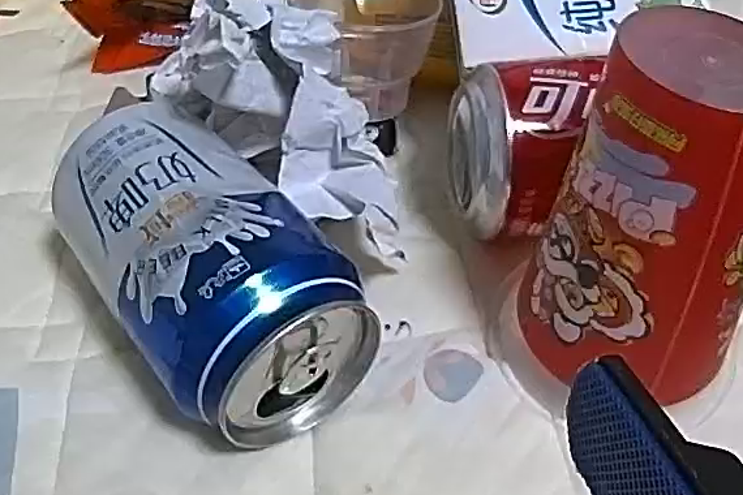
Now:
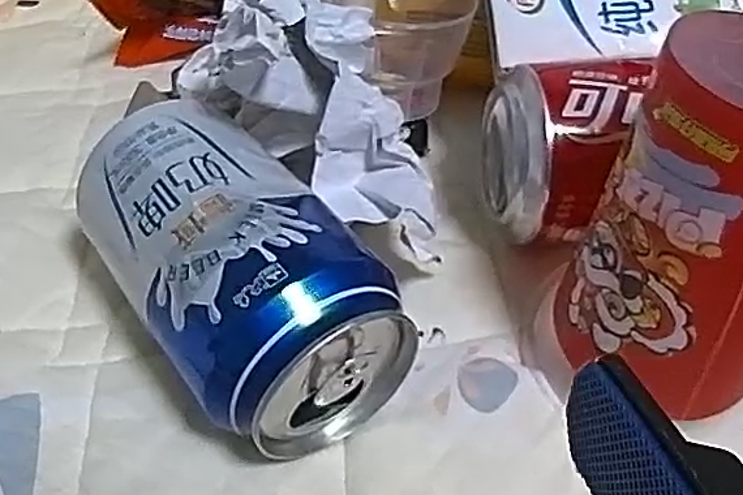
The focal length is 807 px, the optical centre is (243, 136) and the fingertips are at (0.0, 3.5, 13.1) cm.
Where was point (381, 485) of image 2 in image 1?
[347, 473]
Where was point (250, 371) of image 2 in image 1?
[215, 361]
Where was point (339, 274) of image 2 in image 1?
[300, 266]
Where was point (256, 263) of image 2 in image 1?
[220, 256]
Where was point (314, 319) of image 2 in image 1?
[276, 309]
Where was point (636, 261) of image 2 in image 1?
[592, 250]
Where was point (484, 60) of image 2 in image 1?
[449, 61]
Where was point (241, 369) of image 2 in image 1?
[206, 358]
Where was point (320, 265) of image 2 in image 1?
[281, 257]
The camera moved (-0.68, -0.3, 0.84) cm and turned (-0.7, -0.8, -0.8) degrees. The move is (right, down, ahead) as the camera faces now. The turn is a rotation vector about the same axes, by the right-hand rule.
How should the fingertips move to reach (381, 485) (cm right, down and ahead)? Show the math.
Same point in image 1: (347, 473)
Lens distortion: too large to triangulate
Estimated depth ≈ 21.4 cm
Right of the camera ≈ 4.0 cm
Down from the camera ≈ 10.0 cm
From the fingertips = (right, down, depth) − fingertips = (4.0, 10.0, 21.4) − (0.0, 3.5, 13.1) = (4.0, 6.5, 8.3) cm
Between the fingers? no
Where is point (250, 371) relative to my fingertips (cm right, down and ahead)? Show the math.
Same point in image 1: (215, 361)
Lens distortion: small
With the camera's turn undone = (215, 361) rotated by (0.7, 0.8, 0.8) degrees = (223, 350)
Parallax in x = 223 − 250 = -27 px
Pixels from centre = 223 − 243 = -20 px
Depth = (focal length × move right − pixels from centre × move ahead) ÷ parallax = (807 × (-0.68) − (-20) × 0.84) ÷ (-27) = (-548.76 − (-16.8)) ÷ (-27) = -531.96 ÷ (-27) = 19.7 cm
Right of the camera ≈ 0.2 cm
Down from the camera ≈ 5.9 cm
From the fingertips = (right, down, depth) − fingertips = (0.2, 5.9, 19.7) − (0.0, 3.5, 13.1) = (0.2, 2.4, 6.6) cm
Between the fingers? no
